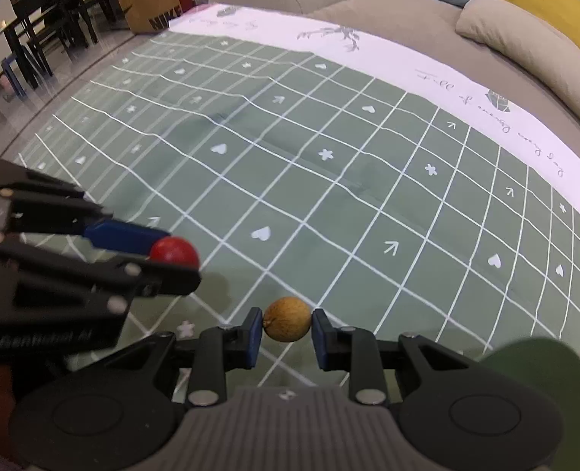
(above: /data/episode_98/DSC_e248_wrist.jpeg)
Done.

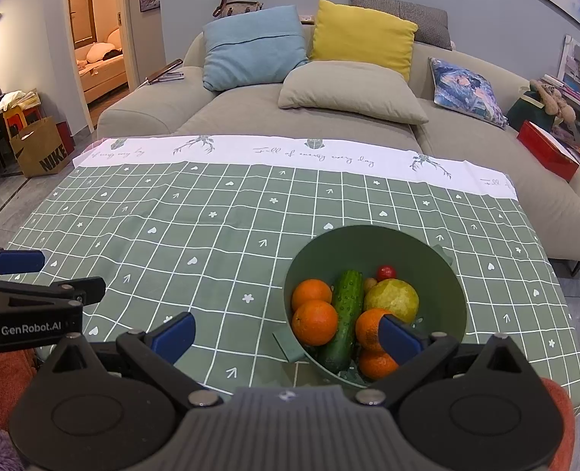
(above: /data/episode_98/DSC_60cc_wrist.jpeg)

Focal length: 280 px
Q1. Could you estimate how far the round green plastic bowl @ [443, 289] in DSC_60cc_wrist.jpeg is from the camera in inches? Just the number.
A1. 11.5

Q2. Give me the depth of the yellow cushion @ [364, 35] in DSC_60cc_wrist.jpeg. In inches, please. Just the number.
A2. 37.1

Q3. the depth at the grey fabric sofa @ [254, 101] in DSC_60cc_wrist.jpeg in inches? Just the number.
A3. 34.2

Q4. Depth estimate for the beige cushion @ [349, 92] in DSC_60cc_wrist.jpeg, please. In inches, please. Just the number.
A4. 29.6

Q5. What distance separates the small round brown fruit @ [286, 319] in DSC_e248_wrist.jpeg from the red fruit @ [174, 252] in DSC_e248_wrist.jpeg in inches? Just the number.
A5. 2.8

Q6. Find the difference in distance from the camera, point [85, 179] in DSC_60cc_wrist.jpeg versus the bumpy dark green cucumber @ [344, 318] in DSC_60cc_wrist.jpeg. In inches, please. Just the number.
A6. 11.9

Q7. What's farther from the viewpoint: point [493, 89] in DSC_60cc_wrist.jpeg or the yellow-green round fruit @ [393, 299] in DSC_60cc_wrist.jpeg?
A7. point [493, 89] in DSC_60cc_wrist.jpeg

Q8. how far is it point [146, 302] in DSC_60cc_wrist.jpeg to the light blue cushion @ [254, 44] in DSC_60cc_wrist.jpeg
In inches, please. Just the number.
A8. 42.6

